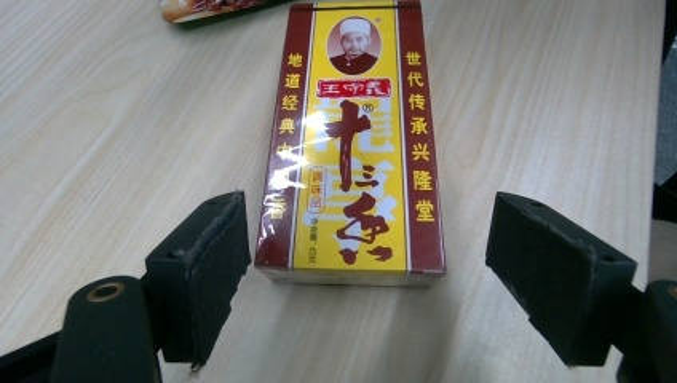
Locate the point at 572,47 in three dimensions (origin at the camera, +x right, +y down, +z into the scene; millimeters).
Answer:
(113, -70, 166)

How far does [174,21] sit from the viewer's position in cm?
17.8

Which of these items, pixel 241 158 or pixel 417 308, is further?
pixel 241 158

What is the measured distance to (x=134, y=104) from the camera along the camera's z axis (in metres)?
0.17

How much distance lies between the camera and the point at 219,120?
159mm

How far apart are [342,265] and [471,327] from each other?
5.2cm

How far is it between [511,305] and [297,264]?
0.08 metres

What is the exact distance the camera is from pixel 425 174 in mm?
115

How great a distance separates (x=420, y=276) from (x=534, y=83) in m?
0.11

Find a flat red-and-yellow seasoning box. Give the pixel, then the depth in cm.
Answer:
[352,134], 12.3 cm

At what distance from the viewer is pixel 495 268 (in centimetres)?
9.3

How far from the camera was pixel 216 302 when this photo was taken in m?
0.07

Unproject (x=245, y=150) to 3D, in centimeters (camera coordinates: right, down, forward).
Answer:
(-4.1, -1.8, 15.1)

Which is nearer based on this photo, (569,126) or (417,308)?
(417,308)

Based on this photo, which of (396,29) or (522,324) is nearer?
(522,324)

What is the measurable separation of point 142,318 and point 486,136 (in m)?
0.14

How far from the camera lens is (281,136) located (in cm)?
12.4

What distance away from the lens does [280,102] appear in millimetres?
131
